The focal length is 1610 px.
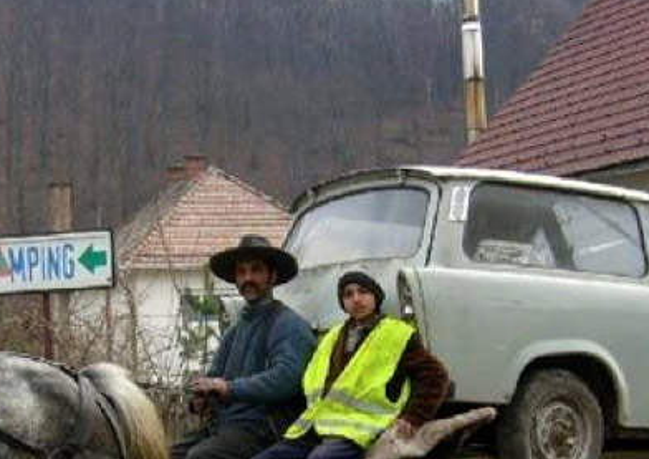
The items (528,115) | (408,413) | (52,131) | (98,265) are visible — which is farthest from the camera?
(52,131)

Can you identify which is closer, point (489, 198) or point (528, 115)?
point (489, 198)

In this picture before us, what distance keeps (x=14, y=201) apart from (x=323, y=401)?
219 ft

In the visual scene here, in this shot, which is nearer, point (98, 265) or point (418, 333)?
point (418, 333)

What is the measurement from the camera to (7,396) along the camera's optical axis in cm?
704

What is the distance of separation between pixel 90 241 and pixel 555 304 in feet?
16.6

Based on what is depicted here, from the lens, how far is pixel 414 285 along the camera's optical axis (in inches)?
291

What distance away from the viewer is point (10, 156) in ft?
252

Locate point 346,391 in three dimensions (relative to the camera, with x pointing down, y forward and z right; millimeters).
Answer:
(730, 7249, 101)

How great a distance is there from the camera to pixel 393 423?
7178 millimetres

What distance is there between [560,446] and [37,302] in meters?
11.6

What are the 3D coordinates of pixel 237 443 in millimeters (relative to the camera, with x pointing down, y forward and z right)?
(1008, 7570, -410)

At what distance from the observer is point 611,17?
2745cm

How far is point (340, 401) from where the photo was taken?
7.27 m

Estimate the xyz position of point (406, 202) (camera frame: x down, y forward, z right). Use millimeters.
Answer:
(-129, 7952, 401)

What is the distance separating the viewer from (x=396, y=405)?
23.6 ft

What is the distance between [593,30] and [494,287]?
805 inches

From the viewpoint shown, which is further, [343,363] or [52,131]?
[52,131]

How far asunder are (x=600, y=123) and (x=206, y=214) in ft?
69.1

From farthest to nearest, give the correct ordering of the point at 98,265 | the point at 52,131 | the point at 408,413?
the point at 52,131
the point at 98,265
the point at 408,413

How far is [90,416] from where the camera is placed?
723 cm

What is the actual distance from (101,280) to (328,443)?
5.14 meters

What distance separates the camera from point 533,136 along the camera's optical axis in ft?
83.1
